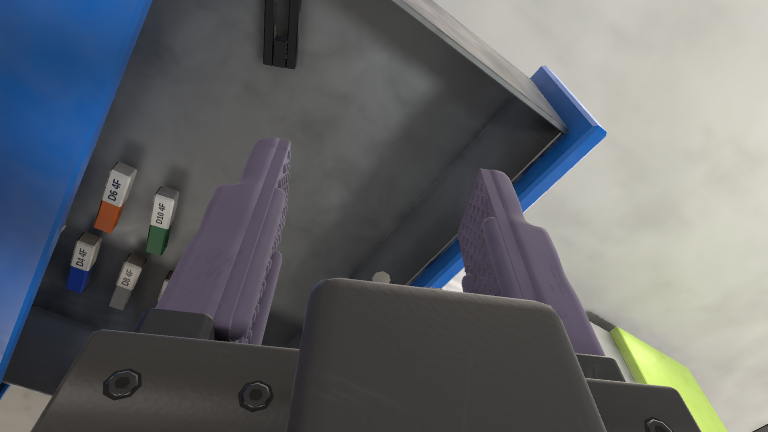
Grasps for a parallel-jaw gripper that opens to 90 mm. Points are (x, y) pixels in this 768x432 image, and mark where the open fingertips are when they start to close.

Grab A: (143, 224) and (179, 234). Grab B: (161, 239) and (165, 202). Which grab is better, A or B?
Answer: A

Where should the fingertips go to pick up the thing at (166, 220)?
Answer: [[144, 212], [182, 224]]

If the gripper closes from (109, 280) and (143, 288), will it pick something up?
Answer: Yes

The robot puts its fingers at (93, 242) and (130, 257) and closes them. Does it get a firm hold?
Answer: No

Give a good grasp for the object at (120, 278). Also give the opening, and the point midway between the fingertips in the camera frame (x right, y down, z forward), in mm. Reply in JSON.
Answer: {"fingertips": [[111, 272], [146, 285]], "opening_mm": 43, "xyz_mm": [-331, 82, 610]}

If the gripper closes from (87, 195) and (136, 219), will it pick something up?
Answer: Yes

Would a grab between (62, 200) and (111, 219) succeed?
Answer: No

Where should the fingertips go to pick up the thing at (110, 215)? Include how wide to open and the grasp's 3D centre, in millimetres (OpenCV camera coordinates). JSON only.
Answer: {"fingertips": [[97, 187], [137, 203]], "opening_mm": 43, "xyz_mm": [-303, -23, 534]}

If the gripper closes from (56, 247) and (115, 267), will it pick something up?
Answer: Yes

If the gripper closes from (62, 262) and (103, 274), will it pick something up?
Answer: Yes

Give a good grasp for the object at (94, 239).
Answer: [[66, 253], [104, 266]]

